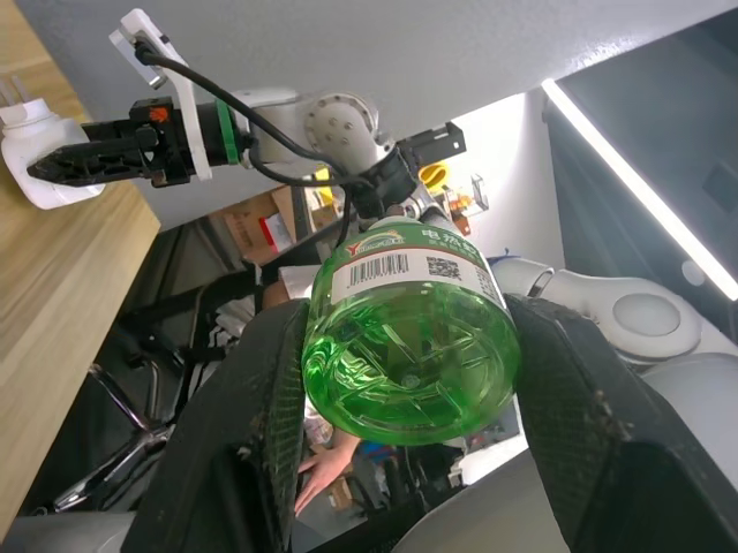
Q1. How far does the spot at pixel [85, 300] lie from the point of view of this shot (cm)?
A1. approximately 36.9 cm

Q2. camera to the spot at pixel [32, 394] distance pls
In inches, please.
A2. approximately 11.3 in

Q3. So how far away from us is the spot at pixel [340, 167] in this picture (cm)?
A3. approximately 36.5 cm

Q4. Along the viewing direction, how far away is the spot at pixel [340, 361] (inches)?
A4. approximately 3.3 in

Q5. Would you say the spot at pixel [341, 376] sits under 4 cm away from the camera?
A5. no

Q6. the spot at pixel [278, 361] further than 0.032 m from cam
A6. yes

